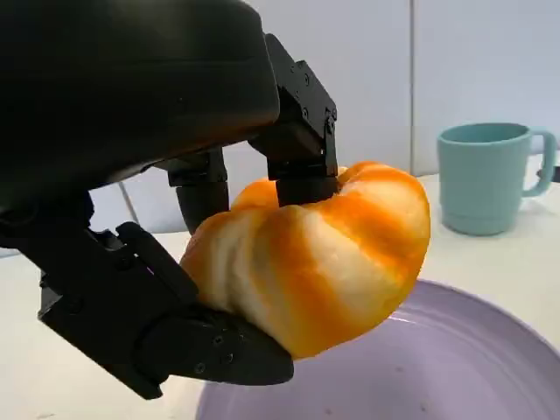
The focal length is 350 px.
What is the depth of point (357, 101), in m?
0.448
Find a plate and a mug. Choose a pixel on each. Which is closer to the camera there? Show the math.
Plate: pixel (437, 367), depth ≈ 21.7 cm
Mug: pixel (485, 176), depth ≈ 32.0 cm
Depths: 21.7 < 32.0
Closer to the camera: plate
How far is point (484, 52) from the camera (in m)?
0.433
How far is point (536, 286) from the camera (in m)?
0.275
